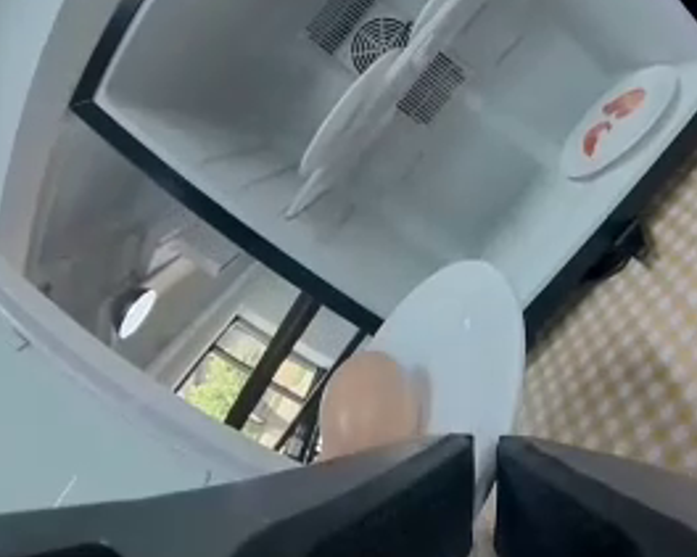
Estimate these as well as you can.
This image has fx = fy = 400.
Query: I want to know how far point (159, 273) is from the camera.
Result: 4.663 m.
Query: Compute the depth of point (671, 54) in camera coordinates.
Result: 0.254 m.
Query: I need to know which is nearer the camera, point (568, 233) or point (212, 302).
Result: Point (568, 233).
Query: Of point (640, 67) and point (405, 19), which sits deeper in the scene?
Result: Point (405, 19).
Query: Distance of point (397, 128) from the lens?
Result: 0.485 m.
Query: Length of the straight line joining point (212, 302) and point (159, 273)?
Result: 0.698 m.
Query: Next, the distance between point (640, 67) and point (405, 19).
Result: 0.284 m.
